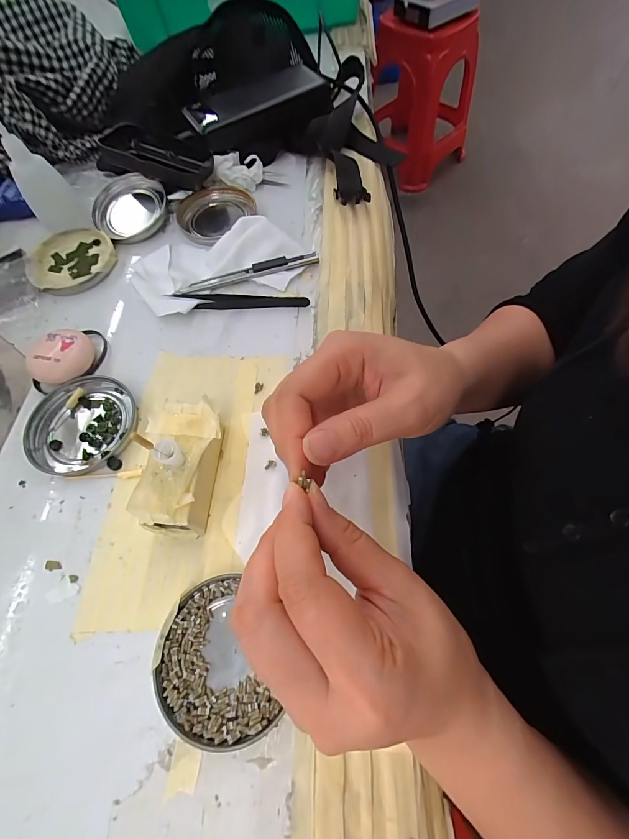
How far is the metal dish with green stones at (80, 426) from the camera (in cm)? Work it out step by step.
Opposite edges: (24, 426), (137, 426)
Actual span across the line of sight: about 8.4 cm
Span in the image = 137 - 24 = 113 px
Focal length: about 360 px
Distance from the camera = focal length * actual span / span in the image = 360 * 8.4 / 113 = 26.8 cm
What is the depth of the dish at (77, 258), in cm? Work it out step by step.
Opposite edges: (28, 261), (117, 261)
Actual span across the line of sight: about 8.6 cm
Span in the image = 117 - 28 = 89 px
Distance from the camera = focal length * actual span / span in the image = 360 * 8.6 / 89 = 34.8 cm
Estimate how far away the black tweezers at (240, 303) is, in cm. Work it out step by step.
Opposite edges: (173, 297), (306, 297)
Actual span across the line of sight: about 11.6 cm
Span in the image = 306 - 173 = 133 px
Distance from the camera = focal length * actual span / span in the image = 360 * 11.6 / 133 = 31.4 cm
